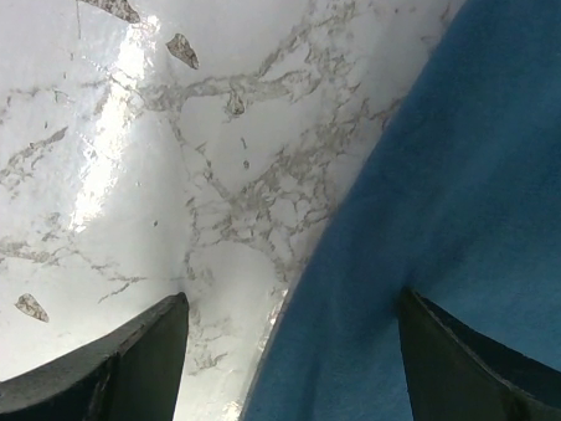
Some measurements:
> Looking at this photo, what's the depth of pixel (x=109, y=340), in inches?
I'd say 4.1 in.
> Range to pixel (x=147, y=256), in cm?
It's roughly 14.6 cm from the lens.
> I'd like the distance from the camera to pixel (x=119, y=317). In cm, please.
The depth is 15.2 cm.
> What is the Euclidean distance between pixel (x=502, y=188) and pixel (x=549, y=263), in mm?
Roughly 32 mm.
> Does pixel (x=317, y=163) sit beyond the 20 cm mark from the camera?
no
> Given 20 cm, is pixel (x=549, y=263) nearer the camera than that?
yes
